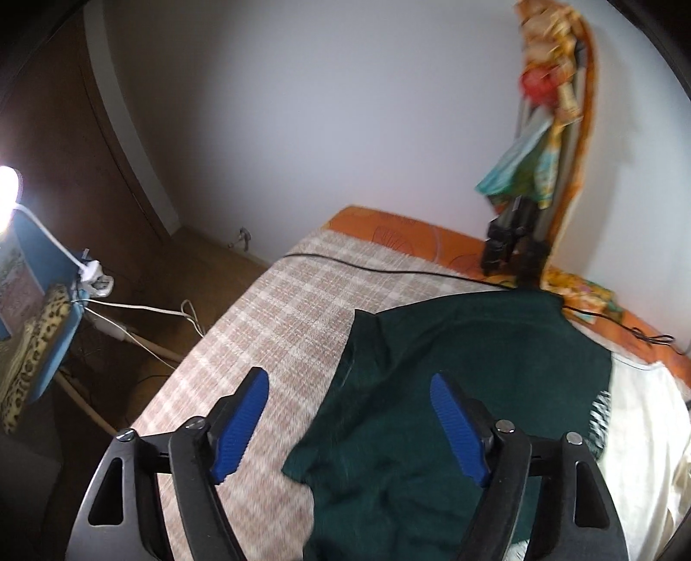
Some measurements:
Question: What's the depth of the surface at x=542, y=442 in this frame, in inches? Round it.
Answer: 2 in

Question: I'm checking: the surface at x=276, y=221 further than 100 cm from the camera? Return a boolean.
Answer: false

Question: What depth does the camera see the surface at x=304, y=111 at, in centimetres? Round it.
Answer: 36 cm

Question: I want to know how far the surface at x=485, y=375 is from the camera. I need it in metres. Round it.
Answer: 0.22 m

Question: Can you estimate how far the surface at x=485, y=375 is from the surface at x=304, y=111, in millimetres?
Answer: 450 mm

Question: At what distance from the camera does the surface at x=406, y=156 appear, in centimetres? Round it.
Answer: 32 cm

